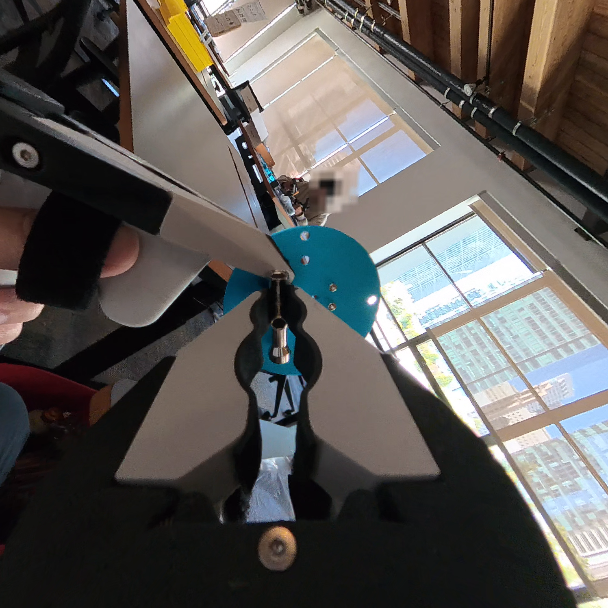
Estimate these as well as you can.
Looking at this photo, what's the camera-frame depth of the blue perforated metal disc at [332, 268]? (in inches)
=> Roughly 6.2 inches.
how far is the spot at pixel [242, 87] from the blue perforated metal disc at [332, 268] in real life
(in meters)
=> Looks like 4.928 meters.
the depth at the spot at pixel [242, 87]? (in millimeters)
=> It's 4213 millimeters away.
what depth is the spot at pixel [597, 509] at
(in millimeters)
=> About 2798 millimeters.
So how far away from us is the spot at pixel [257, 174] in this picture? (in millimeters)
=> Maybe 3030 millimeters.
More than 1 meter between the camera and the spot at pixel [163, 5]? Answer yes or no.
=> yes
